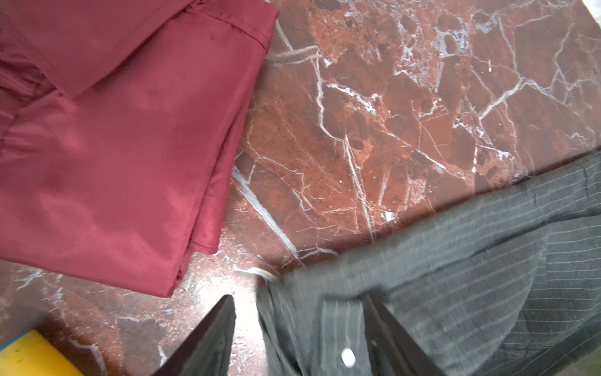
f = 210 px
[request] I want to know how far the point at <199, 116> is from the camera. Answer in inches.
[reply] Roughly 5.8 inches.
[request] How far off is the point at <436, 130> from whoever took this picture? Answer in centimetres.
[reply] The camera is 23.1 centimetres from the point at <436, 130>.
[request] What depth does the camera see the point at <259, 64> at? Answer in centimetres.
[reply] I'd estimate 15.1 centimetres.
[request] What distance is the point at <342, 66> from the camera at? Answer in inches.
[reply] The point at <342, 66> sits about 8.0 inches away.
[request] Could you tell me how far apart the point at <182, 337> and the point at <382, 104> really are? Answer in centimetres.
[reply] I'd say 27.5 centimetres.
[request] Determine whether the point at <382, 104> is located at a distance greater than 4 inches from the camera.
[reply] Yes
